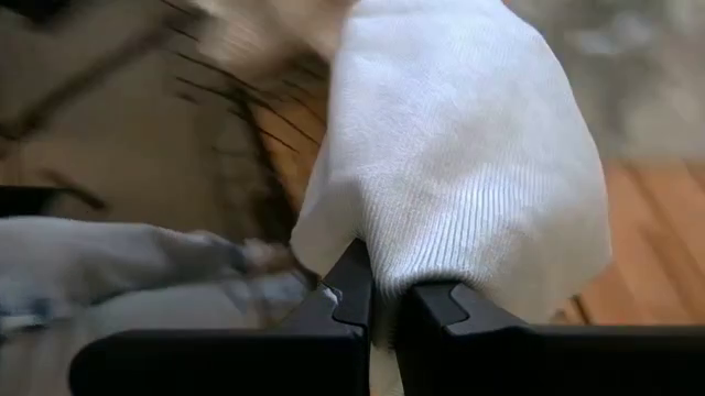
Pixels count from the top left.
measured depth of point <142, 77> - 160.9 cm
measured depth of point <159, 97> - 157.2 cm
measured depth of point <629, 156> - 32.8 cm
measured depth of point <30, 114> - 181.7 cm
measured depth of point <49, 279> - 54.6 cm
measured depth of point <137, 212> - 157.7 cm
